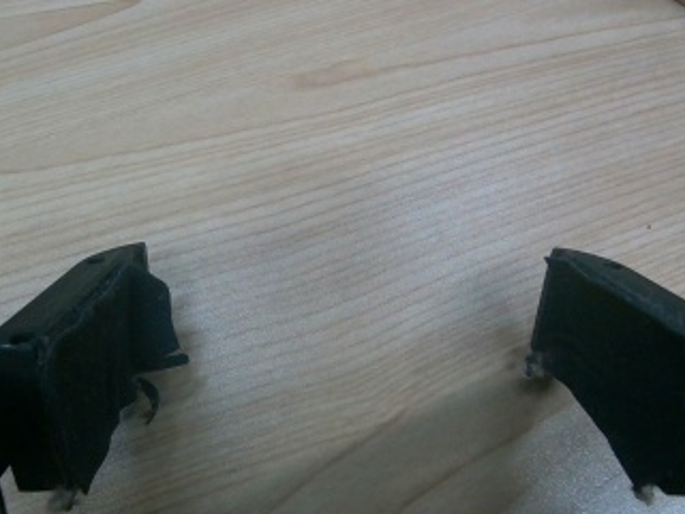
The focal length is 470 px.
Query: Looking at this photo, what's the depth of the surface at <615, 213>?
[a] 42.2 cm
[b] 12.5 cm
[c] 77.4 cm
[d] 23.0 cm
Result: b
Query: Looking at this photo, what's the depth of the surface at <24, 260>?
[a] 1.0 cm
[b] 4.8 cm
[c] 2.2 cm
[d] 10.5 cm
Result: d
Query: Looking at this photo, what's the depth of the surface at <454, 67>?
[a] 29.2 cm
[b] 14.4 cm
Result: b
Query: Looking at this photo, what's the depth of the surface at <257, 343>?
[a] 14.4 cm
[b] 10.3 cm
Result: b
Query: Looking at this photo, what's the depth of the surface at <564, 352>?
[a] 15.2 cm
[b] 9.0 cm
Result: b
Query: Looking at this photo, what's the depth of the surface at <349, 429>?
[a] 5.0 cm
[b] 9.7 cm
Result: b
